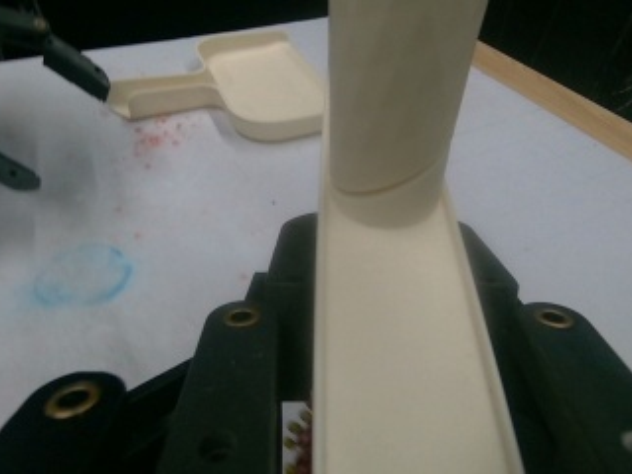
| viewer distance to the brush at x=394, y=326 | 74 mm |
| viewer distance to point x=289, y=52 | 439 mm |
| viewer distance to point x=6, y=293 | 228 mm |
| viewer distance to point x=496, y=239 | 263 mm |
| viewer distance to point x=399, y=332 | 73 mm |
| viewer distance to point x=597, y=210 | 285 mm |
